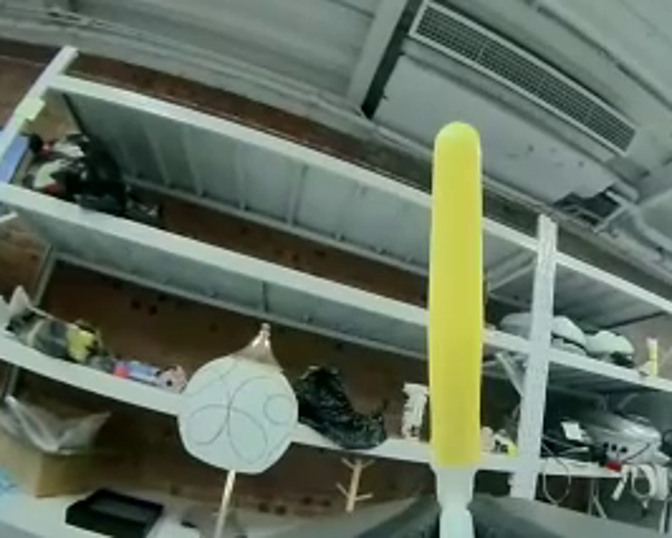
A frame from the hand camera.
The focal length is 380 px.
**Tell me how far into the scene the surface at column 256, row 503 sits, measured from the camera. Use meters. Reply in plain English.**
About 1.5m.

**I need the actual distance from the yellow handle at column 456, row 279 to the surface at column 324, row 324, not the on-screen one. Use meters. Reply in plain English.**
Best guess: 1.7m.

